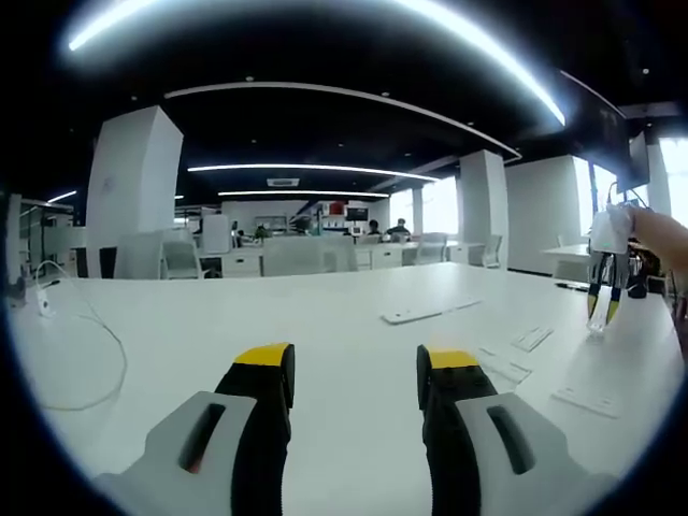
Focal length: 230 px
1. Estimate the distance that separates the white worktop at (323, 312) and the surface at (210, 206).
5.74 m
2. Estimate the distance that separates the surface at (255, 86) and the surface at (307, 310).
2.74 m
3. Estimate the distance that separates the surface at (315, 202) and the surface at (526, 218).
4.92 m
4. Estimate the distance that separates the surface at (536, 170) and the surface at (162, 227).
6.88 m
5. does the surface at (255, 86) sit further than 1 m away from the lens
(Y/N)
Y
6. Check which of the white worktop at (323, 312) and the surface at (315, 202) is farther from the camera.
the surface at (315, 202)
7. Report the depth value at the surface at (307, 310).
0.53 m
